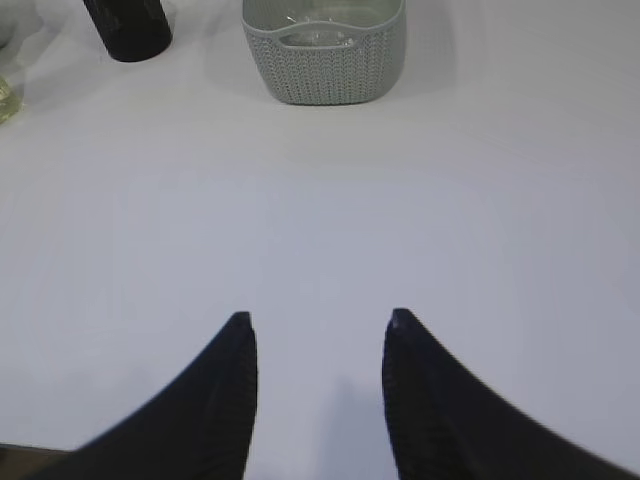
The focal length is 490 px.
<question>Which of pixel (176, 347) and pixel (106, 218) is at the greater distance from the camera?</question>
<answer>pixel (106, 218)</answer>
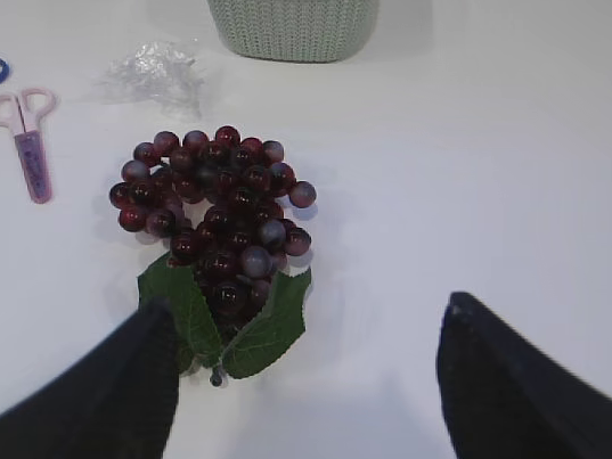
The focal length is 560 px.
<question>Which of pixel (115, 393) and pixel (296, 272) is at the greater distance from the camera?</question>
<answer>pixel (296, 272)</answer>
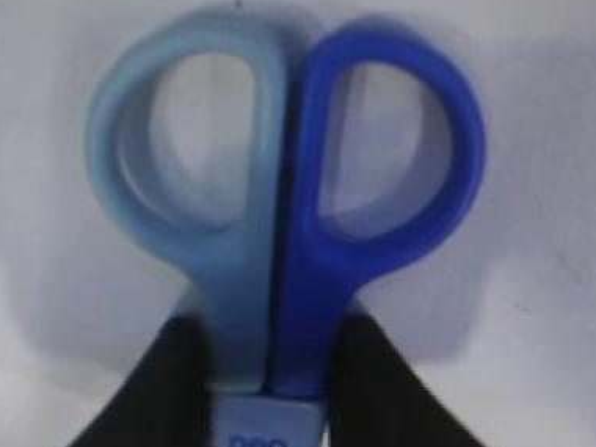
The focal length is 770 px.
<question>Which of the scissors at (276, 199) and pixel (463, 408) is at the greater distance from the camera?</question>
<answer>pixel (463, 408)</answer>
